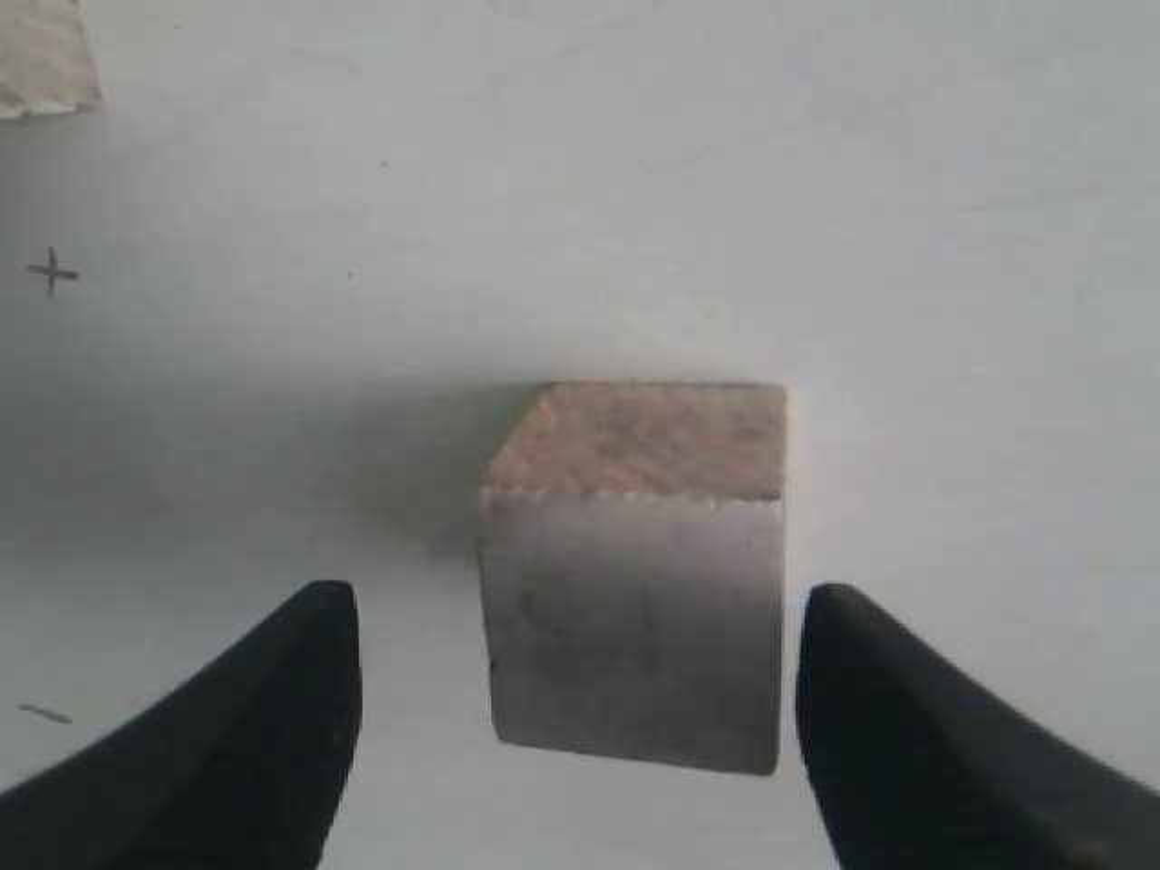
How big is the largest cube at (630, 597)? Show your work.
True span ≈ 5.5 cm
Endpoints: (627, 758), (634, 384)
Span in the image = √((634 - 627)² + (758 - 384)²) = 374 px
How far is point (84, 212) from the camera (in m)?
0.15
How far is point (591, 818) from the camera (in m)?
0.18
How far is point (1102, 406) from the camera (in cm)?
13.1
